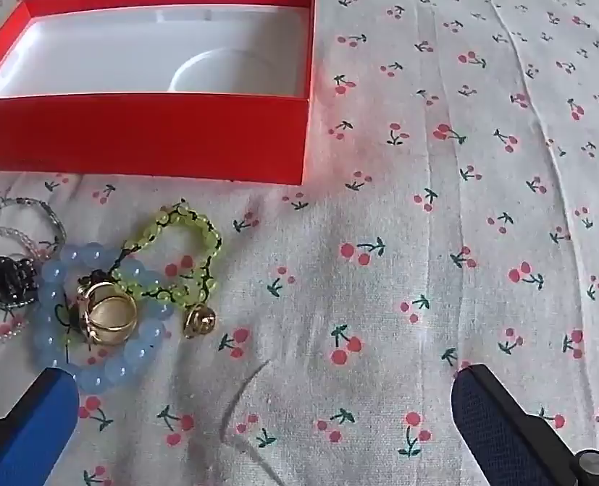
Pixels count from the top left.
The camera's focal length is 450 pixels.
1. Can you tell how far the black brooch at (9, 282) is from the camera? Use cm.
approximately 17.4 cm
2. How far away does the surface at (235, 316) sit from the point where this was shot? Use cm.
approximately 18.3 cm
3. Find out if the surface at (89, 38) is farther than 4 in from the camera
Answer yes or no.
yes
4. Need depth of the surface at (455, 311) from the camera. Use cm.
approximately 18.4 cm
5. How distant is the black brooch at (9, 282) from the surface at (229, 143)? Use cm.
approximately 12.1 cm
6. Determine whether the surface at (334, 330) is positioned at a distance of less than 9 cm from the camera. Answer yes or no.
no
